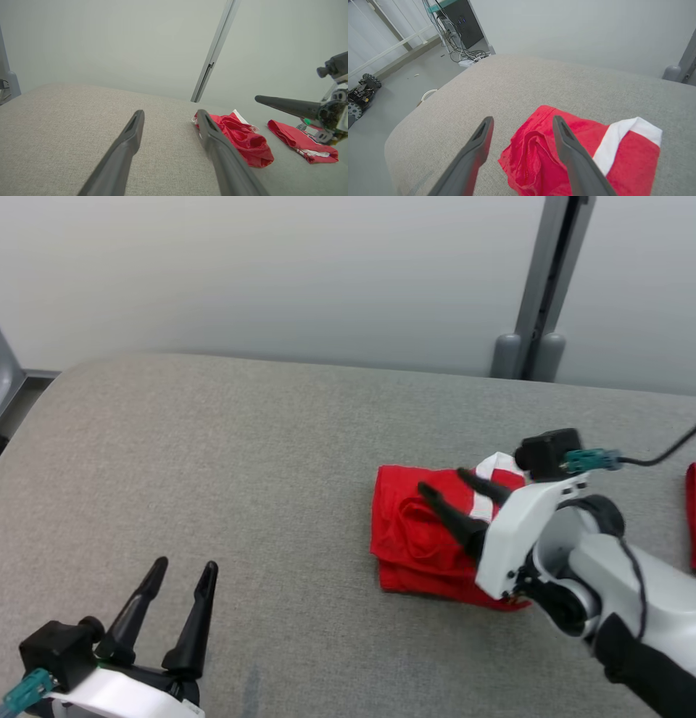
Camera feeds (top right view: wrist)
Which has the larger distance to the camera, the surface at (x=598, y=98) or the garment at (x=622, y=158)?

The surface at (x=598, y=98).

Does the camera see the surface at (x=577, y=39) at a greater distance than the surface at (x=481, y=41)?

No.

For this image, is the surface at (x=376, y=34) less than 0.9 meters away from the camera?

No.

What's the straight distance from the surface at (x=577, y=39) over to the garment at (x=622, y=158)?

0.567 meters.

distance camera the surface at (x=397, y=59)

1.859 meters.

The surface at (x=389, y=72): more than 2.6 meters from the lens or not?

No.

